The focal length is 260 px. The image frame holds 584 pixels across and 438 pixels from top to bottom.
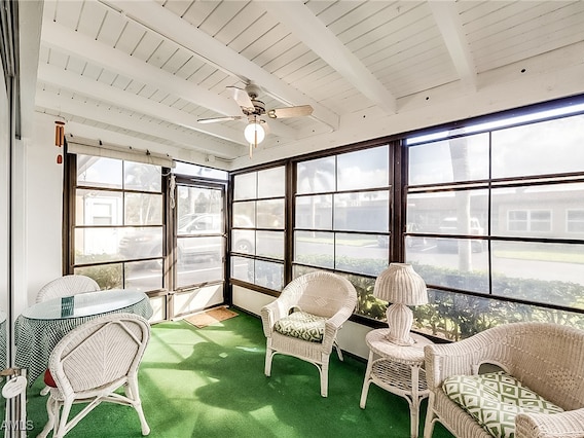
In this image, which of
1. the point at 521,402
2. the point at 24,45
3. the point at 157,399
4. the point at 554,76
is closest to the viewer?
the point at 24,45

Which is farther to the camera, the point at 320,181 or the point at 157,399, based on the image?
the point at 320,181

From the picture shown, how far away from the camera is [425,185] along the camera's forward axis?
2.41 metres

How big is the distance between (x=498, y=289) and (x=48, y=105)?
416cm

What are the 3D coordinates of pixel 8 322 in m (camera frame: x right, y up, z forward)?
(-1.33, -0.48, 1.24)

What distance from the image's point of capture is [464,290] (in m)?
2.18

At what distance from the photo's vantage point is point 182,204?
4.03 meters

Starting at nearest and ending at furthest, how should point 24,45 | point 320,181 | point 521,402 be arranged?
point 24,45 < point 521,402 < point 320,181

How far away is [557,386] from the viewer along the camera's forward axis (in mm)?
1493

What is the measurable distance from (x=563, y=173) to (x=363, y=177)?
152 cm

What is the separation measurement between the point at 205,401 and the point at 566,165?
3.17 meters

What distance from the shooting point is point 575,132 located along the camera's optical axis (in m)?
1.77

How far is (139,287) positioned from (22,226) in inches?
57.1

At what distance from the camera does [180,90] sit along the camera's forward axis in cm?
215

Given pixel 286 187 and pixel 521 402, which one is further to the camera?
pixel 286 187

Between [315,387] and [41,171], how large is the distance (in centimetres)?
352

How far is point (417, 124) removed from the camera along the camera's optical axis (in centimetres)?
240

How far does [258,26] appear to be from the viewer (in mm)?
1605

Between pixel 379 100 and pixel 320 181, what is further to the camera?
pixel 320 181

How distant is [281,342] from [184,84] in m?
2.37

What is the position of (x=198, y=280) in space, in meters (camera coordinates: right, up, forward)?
(-1.49, -0.98, 4.23)

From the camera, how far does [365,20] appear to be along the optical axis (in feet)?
5.10

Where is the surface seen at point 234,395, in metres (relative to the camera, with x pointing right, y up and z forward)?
(-0.48, -1.47, 2.20)
